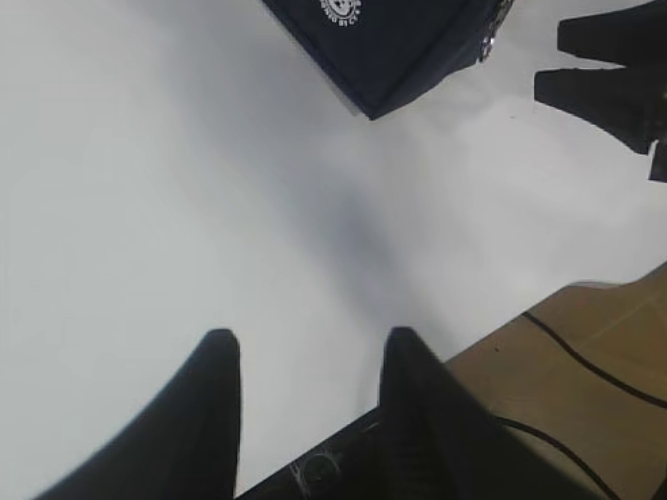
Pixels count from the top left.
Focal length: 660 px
Prompt: Depth to the spot at pixel (247, 157), please. Answer in cm.
Response: 46.5 cm

Prompt: From the spot at pixel (370, 465), how far is the spot at pixel (190, 240) in cm?
Response: 18.8 cm

Prompt: Where along the depth axis is the spot at pixel (190, 240), counting from the camera in cm?
Response: 44.0 cm

Prompt: How far away does the spot at pixel (157, 316) sit from the point where this was shot in cm?
Response: 42.3 cm

Prompt: How far do you reckon the spot at pixel (437, 80) is from the spot at pixel (296, 476) in cm?
Response: 28.5 cm

